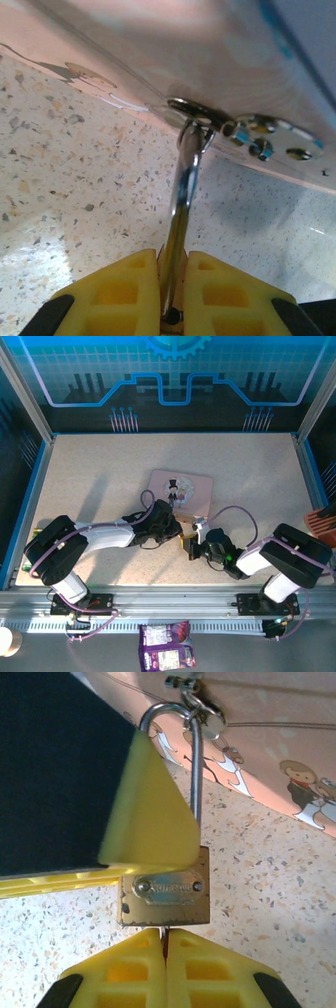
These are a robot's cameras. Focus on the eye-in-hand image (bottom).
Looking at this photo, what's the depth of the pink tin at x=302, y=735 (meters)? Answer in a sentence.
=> Measured from the camera, the pink tin at x=302, y=735 is 0.075 m away.
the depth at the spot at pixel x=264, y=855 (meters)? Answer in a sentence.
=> Measured from the camera, the spot at pixel x=264, y=855 is 0.124 m away.
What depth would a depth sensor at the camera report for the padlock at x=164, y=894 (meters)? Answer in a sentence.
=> The camera is separated from the padlock at x=164, y=894 by 0.084 m.
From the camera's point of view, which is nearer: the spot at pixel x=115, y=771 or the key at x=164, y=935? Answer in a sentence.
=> Between the spot at pixel x=115, y=771 and the key at x=164, y=935, the one more in the foreground is the spot at pixel x=115, y=771.
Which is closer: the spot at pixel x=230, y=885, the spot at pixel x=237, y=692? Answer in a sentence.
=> Looking at the spot at pixel x=230, y=885 and the spot at pixel x=237, y=692, the camera sits closer to the spot at pixel x=237, y=692.
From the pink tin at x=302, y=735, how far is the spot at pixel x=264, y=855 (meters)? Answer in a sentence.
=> The straight-line distance between the pink tin at x=302, y=735 and the spot at pixel x=264, y=855 is 0.061 m.
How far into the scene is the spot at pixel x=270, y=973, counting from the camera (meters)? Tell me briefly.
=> The depth of the spot at pixel x=270, y=973 is 0.063 m.
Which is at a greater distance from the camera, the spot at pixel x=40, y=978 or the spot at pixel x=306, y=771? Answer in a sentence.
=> Of the spot at pixel x=40, y=978 and the spot at pixel x=306, y=771, the more distant from the viewpoint is the spot at pixel x=40, y=978.
